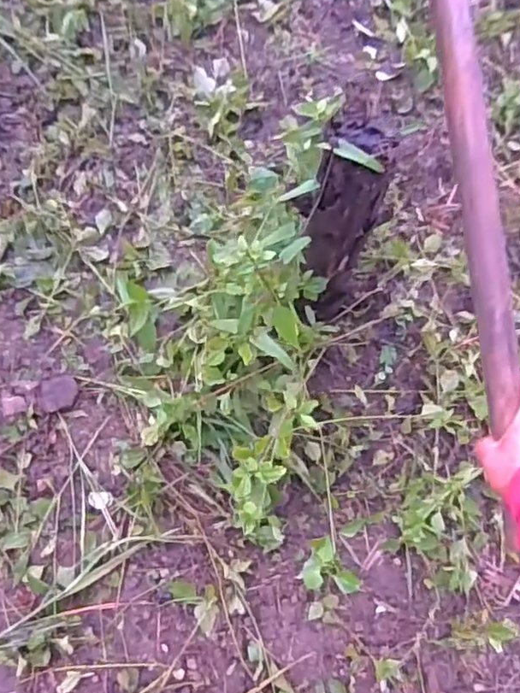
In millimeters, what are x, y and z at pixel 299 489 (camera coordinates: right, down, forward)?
(90, 345, 1310)

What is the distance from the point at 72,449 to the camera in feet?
4.083

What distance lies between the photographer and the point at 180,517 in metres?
1.209

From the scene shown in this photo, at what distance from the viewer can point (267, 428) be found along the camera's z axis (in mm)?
1362

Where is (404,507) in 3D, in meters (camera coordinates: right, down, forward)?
(0.325, 0.378, 1.282)

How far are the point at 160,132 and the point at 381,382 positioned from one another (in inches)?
32.84

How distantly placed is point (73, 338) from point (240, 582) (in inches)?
26.59

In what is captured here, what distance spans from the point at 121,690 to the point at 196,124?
134.4 cm

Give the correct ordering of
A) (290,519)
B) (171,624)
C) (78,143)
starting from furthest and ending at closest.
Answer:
(78,143), (290,519), (171,624)

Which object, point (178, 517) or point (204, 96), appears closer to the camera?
point (178, 517)

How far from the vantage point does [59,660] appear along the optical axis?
1.058 m

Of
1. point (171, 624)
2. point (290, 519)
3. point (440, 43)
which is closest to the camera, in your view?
point (440, 43)

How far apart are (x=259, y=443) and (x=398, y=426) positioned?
15.04 inches

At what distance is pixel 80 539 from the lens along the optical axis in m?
1.168

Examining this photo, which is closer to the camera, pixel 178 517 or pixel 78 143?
pixel 178 517

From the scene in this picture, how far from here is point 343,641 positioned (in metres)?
1.178

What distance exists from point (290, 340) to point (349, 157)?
1.078ft

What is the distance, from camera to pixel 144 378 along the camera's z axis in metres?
1.317

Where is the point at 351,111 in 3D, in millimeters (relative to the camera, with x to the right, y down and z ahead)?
(156, -397, 1101)

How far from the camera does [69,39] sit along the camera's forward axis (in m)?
1.538

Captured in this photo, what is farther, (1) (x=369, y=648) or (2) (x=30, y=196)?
(2) (x=30, y=196)

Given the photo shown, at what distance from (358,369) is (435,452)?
0.910ft

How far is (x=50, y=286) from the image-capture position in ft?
4.465
